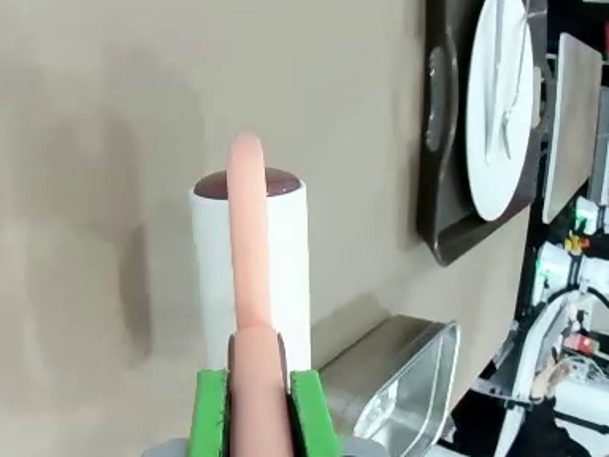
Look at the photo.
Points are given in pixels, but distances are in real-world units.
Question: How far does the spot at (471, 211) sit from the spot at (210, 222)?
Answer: Approximately 0.453 meters.

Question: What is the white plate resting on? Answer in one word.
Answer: Tray

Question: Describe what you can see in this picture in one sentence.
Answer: A long pinkish-orange object is between green-edged gripper fingers, in front of a white cylinder with a dark red top, with a metal loaf tin and a dark tray holding a white plate and cutlery nearby.

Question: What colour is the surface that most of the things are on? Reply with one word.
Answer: Beige

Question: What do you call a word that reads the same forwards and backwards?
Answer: It is called a palindrome.

